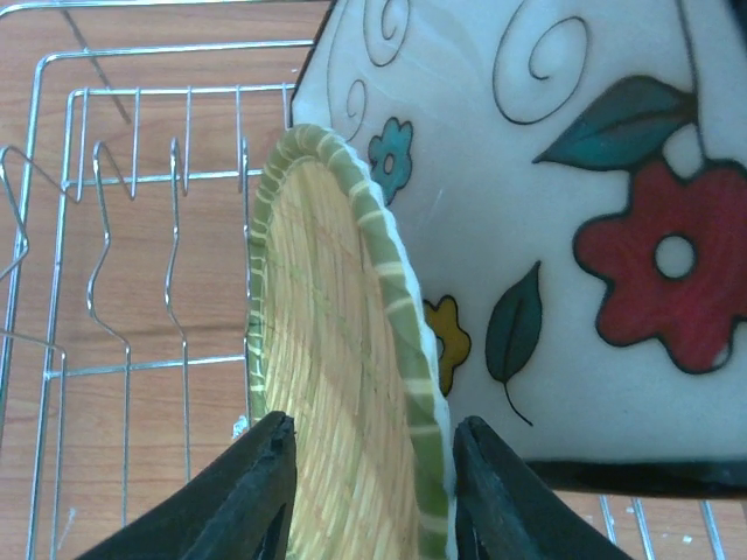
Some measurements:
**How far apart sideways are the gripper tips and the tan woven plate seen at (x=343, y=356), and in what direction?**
Left by 1.2cm

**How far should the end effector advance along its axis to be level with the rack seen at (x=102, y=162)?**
22.1cm

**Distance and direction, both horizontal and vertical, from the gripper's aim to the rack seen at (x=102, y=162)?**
Left by 18.0cm, then up by 0.3cm

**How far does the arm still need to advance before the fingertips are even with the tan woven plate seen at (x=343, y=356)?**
4.8cm

